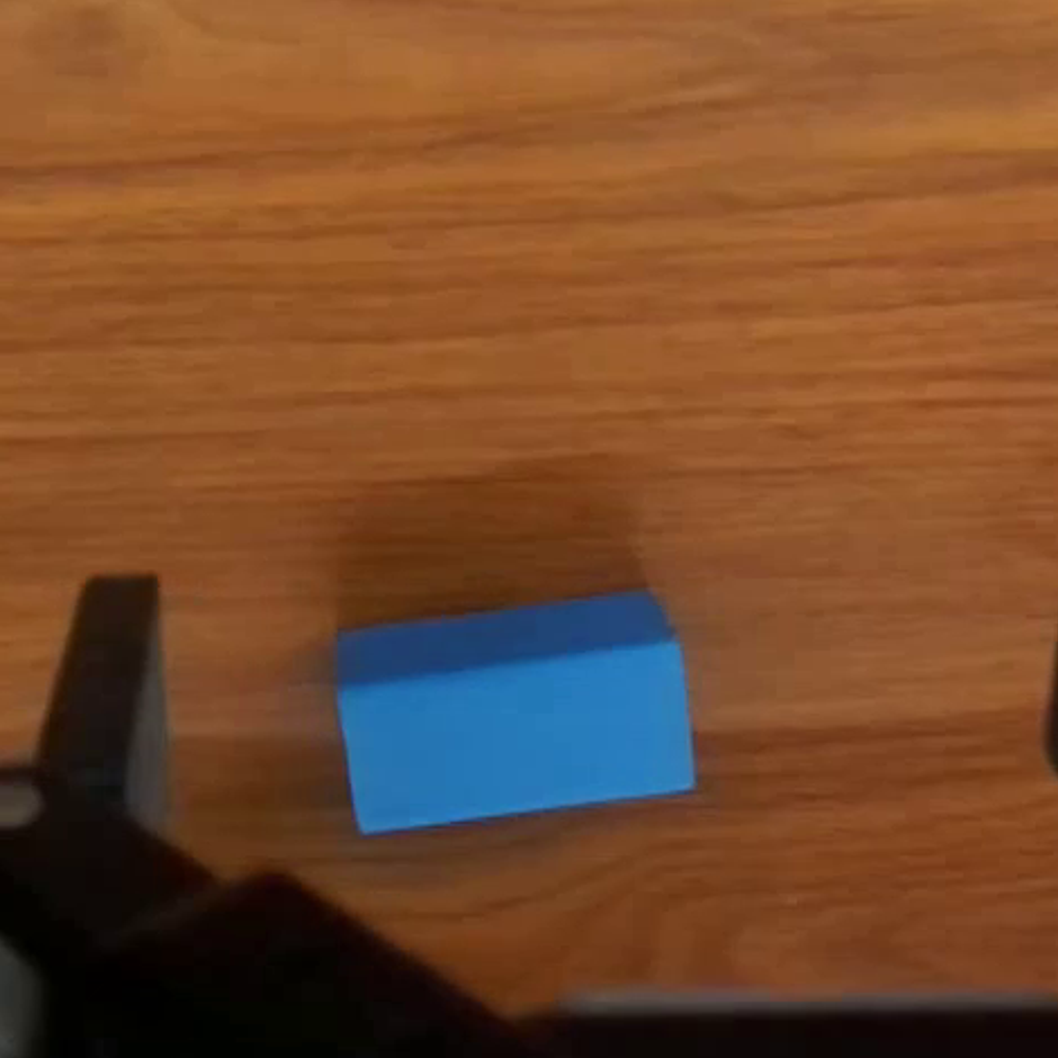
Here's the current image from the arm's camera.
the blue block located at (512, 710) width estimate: 0.035 m
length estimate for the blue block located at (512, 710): 0.059 m
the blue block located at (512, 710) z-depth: 0.284 m
